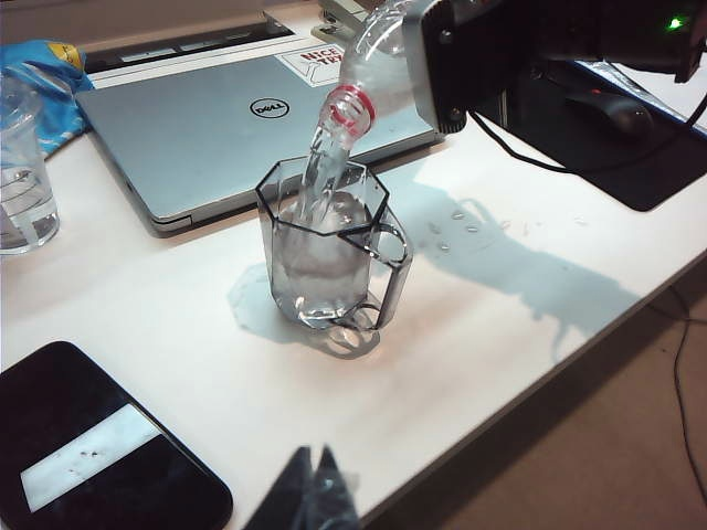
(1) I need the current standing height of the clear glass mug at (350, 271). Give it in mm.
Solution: 103
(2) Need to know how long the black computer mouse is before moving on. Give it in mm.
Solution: 101
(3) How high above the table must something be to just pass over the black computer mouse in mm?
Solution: 33
